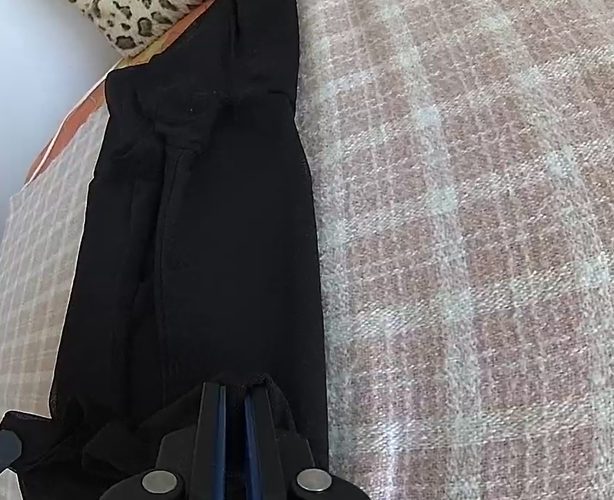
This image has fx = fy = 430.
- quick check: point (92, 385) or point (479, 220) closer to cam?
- point (479, 220)
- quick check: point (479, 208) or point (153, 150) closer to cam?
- point (479, 208)
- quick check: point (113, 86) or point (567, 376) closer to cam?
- point (567, 376)
